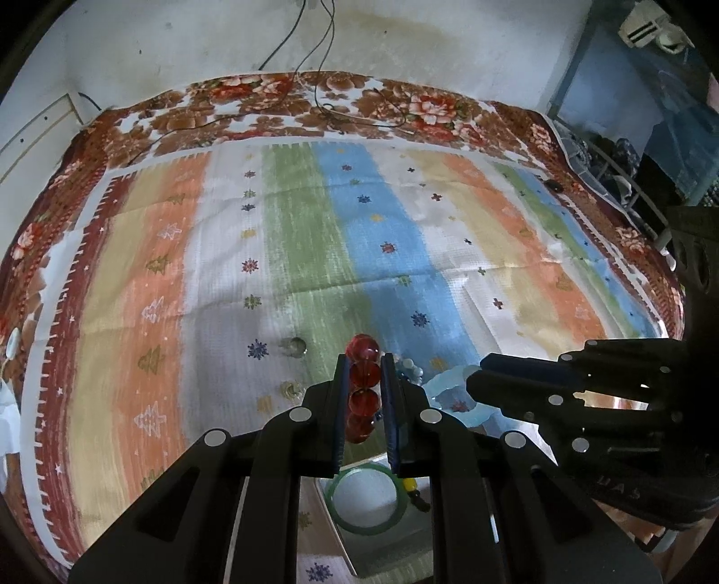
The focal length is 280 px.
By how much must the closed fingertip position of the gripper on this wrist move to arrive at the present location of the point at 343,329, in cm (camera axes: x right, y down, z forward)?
(-2.3, 0.2, 17.6)

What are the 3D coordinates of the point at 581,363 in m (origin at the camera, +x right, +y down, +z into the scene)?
(0.114, 0.035, 0.108)

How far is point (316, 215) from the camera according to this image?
1.314ft

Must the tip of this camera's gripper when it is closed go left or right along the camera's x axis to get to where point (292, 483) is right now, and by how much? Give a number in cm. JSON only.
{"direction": "left", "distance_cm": 1.7}

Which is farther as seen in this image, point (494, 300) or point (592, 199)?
point (592, 199)

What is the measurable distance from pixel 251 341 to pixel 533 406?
26.2 cm

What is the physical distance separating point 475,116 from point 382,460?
3.520ft

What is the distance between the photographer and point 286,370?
0.266 meters

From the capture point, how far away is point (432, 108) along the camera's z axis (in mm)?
750

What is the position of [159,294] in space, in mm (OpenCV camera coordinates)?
(-255, -2, 275)

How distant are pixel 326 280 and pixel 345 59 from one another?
889mm

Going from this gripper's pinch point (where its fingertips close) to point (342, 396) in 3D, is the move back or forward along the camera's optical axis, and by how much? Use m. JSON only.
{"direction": "back", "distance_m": 0.038}

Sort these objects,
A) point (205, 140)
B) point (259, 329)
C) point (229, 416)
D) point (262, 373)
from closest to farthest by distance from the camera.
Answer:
point (229, 416) < point (262, 373) < point (259, 329) < point (205, 140)

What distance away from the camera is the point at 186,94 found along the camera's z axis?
581 millimetres

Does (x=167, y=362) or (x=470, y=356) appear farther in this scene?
(x=470, y=356)

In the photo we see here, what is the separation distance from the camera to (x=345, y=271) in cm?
35.1

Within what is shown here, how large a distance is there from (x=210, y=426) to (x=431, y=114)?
3.207 ft

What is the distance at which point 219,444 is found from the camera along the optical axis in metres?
0.061

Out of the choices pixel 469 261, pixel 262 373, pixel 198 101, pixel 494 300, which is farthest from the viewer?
pixel 198 101

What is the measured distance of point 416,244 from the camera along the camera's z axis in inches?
15.82

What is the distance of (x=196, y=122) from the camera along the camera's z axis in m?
0.533

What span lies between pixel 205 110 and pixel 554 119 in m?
1.536

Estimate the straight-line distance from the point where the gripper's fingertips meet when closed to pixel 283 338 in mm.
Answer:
176

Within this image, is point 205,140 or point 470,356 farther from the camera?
point 205,140

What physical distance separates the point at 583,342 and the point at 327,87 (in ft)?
3.155

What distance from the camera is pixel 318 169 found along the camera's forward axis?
0.481 meters

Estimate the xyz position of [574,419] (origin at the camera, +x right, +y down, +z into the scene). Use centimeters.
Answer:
(8.0, 4.7, 7.5)
